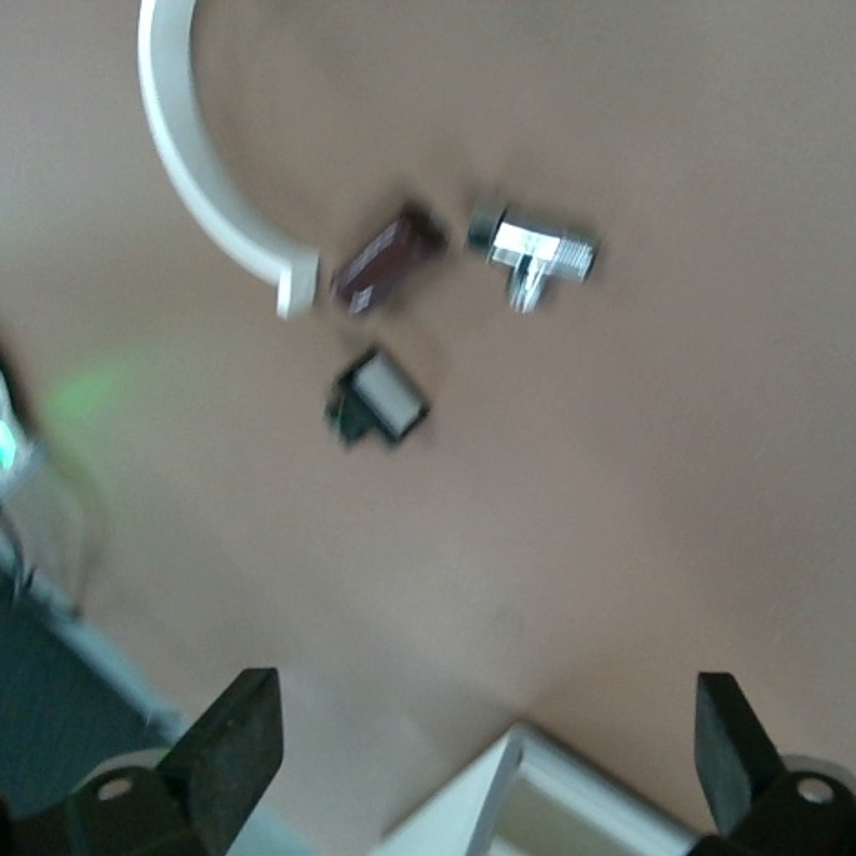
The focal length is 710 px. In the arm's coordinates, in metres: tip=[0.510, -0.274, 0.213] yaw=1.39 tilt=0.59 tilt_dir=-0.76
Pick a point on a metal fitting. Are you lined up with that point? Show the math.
Metal fitting: at (538, 248)
Where the gripper would land: (665, 340)
Gap right in the image ≈ -0.056 m
Gap up in the image ≈ 0.046 m
Image right, in the arm's axes = (cos(yaw), sin(yaw)) = (cos(1.39), sin(1.39)) = (0.180, 0.984)
Image up, in the arm's axes = (-sin(yaw), cos(yaw)) = (-0.984, 0.180)
Move = gap right × image right + gap up × image up = -0.056 × (0.180, 0.984) + 0.046 × (-0.984, 0.180) = (-0.055, -0.047) m
Goal = tip + move = (0.510, -0.274) + (-0.055, -0.047) = (0.455, -0.321) m
Distance to move = √((-0.055)² + (-0.047)²) = 0.072 m
Lined up (within 0.02 m)? 0.072 ≥ 0.02, so no
